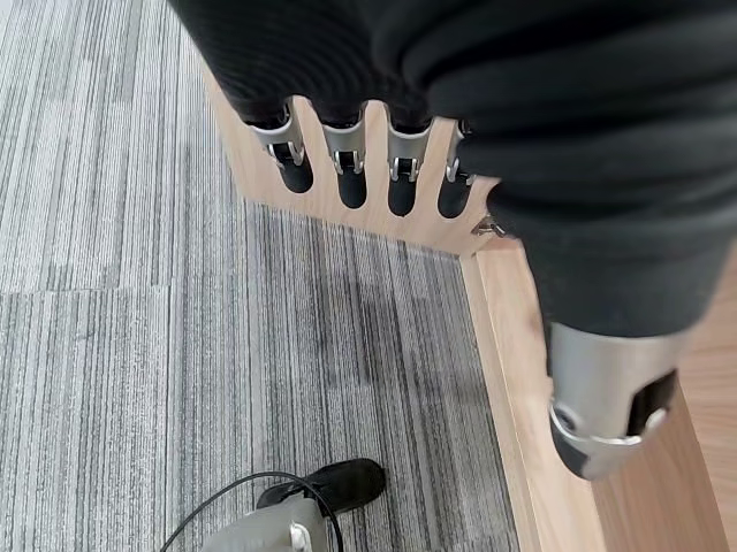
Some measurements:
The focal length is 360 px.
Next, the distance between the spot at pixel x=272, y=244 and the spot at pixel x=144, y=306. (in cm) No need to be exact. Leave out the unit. 23
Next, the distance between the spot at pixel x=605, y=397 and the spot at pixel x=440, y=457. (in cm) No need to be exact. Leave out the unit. 59
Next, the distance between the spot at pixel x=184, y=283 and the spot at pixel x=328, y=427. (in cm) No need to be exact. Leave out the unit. 33
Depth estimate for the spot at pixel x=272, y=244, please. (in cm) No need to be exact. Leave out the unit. 64
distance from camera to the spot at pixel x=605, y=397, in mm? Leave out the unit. 69
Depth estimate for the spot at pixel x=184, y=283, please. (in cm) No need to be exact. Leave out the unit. 60
